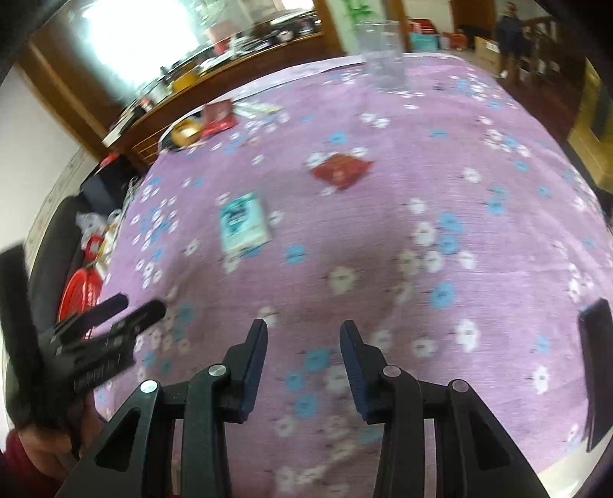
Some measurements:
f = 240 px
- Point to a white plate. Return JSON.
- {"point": null}
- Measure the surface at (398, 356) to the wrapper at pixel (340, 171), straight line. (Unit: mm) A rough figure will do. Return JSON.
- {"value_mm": 196}
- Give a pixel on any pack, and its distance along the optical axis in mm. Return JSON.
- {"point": [243, 225], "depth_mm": 258}
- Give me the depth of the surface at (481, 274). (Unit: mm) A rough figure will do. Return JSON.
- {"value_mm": 169}
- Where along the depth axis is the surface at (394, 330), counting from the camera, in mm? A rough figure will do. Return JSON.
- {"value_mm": 179}
